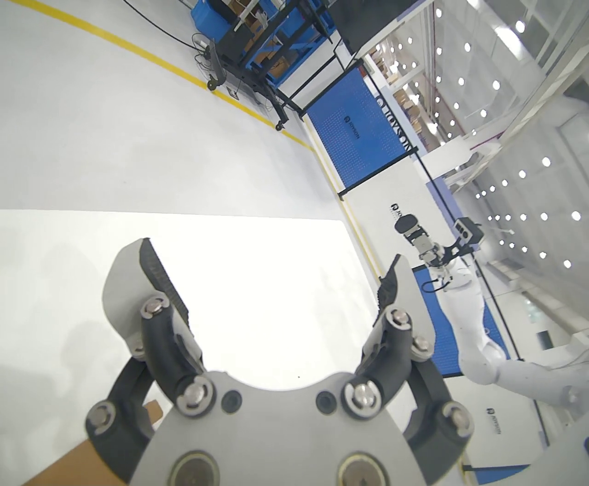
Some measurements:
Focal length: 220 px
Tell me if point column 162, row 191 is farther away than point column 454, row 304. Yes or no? yes
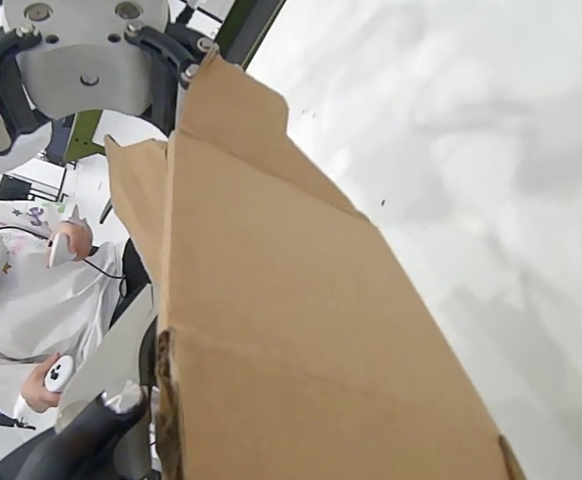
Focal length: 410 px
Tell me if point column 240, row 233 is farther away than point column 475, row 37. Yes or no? no
